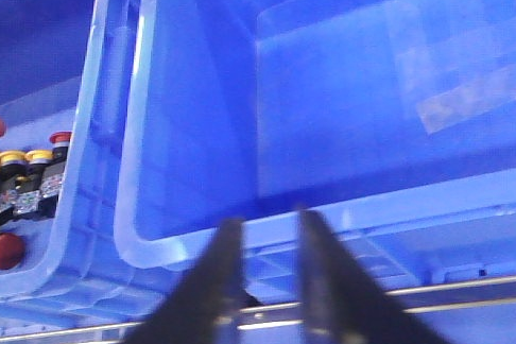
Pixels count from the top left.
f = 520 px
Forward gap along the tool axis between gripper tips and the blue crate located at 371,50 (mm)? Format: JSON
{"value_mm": 368}
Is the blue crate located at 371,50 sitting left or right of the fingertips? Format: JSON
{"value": "right"}
